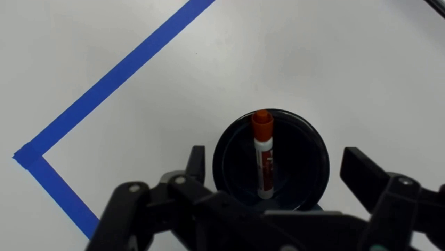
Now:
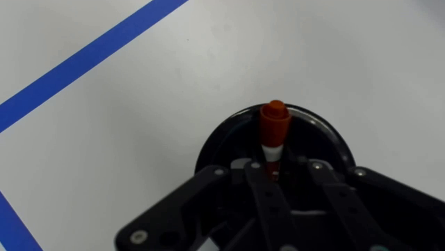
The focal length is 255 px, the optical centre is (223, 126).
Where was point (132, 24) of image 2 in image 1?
[154, 43]
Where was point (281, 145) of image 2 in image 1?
[270, 139]
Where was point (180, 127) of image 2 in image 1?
[198, 124]
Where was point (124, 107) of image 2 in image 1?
[153, 111]
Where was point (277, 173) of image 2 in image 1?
[271, 158]
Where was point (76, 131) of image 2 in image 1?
[119, 132]
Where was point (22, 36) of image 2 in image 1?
[69, 59]
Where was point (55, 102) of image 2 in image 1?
[101, 110]
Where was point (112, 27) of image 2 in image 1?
[138, 47]
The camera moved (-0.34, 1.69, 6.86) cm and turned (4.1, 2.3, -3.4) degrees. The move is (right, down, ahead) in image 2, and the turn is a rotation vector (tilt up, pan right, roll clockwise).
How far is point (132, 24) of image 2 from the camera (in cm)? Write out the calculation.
In image 1: (154, 43)
Lens distortion: small
Corrected for the turn = (154, 43) rotated by (-4.1, -2.3, 3.4) degrees = (149, 58)
Parallax in y = 58 - 24 = 34 px
Pixels from centre = 58 - 126 = -68 px
Depth = (focal length * move down - pixels from centre * move ahead) / parallax = (255 * 1.69 - (-68) * 6.86) / 34 = (430.95 - (-466.48)) / 34 = 897.43 / 34 = 26.4 cm
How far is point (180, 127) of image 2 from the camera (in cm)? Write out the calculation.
In image 1: (198, 124)
Lens distortion: small
Corrected for the turn = (198, 124) rotated by (-4.1, -2.3, 3.4) degrees = (187, 140)
Parallax in y = 140 - 127 = 13 px
Pixels from centre = 140 - 126 = 14 px
Depth = (focal length * move down - pixels from centre * move ahead) / parallax = (255 * 1.69 - 14 * 6.86) / 13 = (430.95 - 96.04) / 13 = 334.91 / 13 = 25.8 cm
